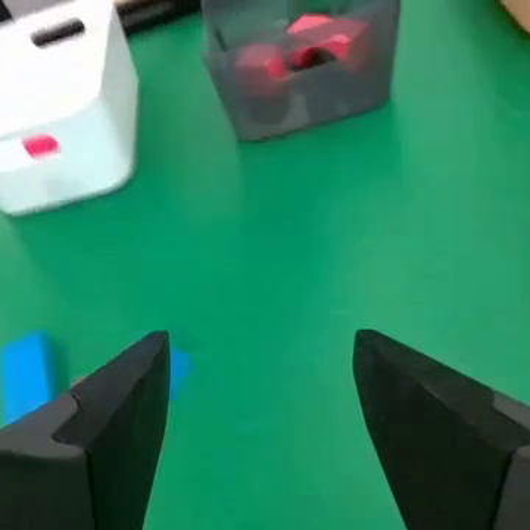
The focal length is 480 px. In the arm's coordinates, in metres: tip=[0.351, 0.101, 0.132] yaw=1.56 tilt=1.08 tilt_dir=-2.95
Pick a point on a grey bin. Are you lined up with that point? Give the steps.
Grey bin: at (321, 89)
Where the gripper would land if it went straight down: (343, 488)
Gap right in the picture ≈ 0.032 m, ignoring height (the point only appears left of the landing spot because of the viewpoint)
Gap up in the picture ≈ 0.242 m
Picture right, in the arm's axes = (cos(yaw), sin(yaw)) = (cos(1.56), sin(1.56)) = (0.011, 1.000)
Picture up, in the arm's axes = (-sin(yaw), cos(yaw)) = (-1.000, 0.011)
Move = gap right · picture right + gap up · picture up = 0.032 · (0.011, 1.000) + 0.242 · (-1.000, 0.011) = (-0.242, 0.035) m
Target = tip + move = (0.351, 0.101) + (-0.242, 0.035) = (0.109, 0.136) m
Distance to move = √((-0.242)² + 0.035²) = 0.245 m
Lined up (within 0.02 m)? 0.245 ≥ 0.02, so no
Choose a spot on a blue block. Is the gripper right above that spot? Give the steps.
Blue block: at (27, 355)
Where the gripper would land if it went straight down: (343, 488)
Gap right in the picture ≈ -0.166 m
Gap up in the picture ≈ 0.082 m
Picture right, in the arm's axes = (cos(yaw), sin(yaw)) = (cos(1.56), sin(1.56)) = (0.011, 1.000)
Picture up, in the arm's axes = (-sin(yaw), cos(yaw)) = (-1.000, 0.011)
Move = gap right · picture right + gap up · picture up = -0.166 · (0.011, 1.000) + 0.082 · (-1.000, 0.011) = (-0.084, -0.165) m
Target = tip + move = (0.351, 0.101) + (-0.084, -0.165) = (0.267, -0.064) m
Distance to move = √((-0.084)² + (-0.165)²) = 0.185 m
Lined up (within 0.02 m)? 0.185 ≥ 0.02, so no
